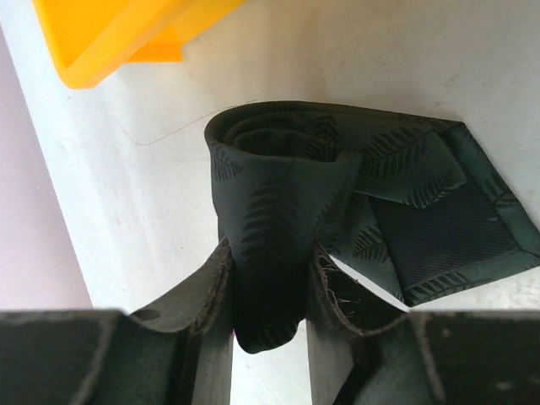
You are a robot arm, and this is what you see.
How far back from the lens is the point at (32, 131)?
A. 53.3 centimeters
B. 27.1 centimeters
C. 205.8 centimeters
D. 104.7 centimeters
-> A. 53.3 centimeters
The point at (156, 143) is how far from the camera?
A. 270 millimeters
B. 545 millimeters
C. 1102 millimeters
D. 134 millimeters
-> A. 270 millimeters
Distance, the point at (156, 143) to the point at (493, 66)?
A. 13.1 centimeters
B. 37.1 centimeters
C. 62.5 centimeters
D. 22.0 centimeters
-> D. 22.0 centimeters
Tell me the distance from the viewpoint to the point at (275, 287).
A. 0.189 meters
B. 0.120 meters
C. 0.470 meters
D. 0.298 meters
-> B. 0.120 meters
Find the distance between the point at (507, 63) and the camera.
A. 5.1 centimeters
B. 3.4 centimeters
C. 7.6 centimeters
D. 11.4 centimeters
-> D. 11.4 centimeters
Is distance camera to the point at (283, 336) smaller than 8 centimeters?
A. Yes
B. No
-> B. No
